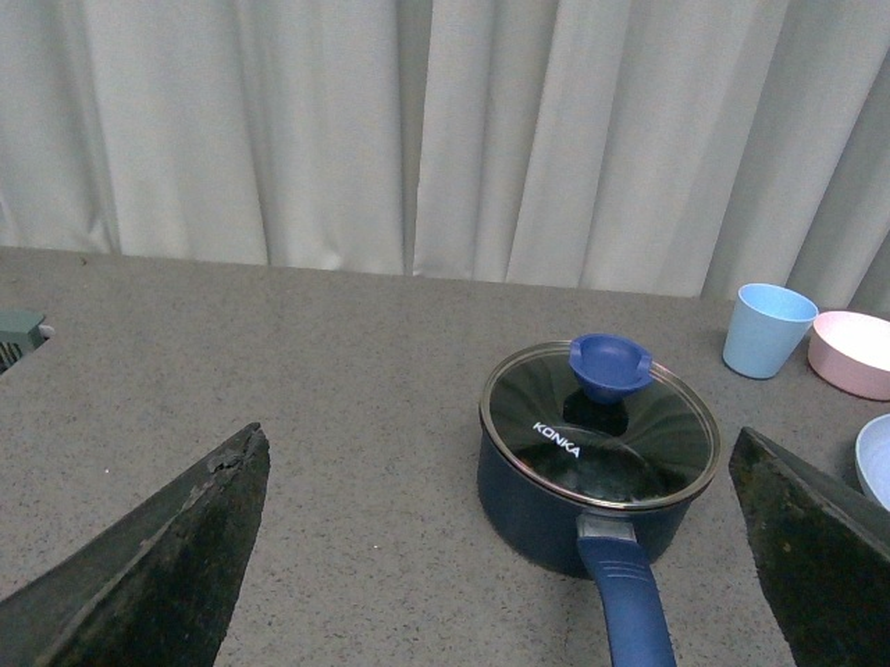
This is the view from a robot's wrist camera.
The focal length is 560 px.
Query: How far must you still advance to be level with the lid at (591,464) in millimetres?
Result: 186
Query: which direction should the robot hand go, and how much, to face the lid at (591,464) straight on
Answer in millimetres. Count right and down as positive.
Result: 83, 175
